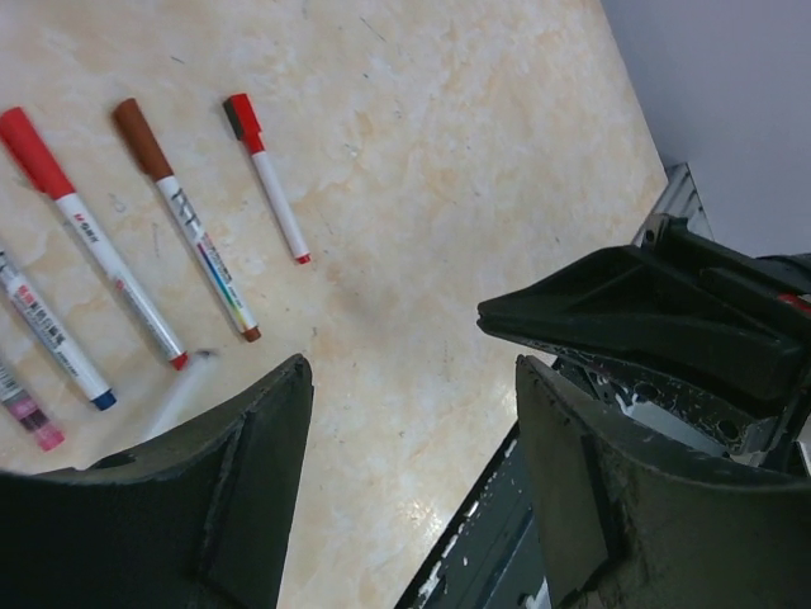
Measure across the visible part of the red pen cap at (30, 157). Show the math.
Physical size: about 1.4 cm
Endpoints: (19, 165), (46, 147)
Size in the image = sqrt((46 - 19)^2 + (165 - 147)^2) = 32 px
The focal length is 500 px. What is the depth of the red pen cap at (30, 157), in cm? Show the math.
Depth = focal length * physical size / size in the image = 500 * 1.4 / 32 = 21.9 cm
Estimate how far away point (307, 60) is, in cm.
32.9
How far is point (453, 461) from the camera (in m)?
0.388
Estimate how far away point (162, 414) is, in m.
0.259
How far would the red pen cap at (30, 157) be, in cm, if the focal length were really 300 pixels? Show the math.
Depth = focal length * physical size / size in the image = 300 * 1.4 / 32 = 13.1 cm
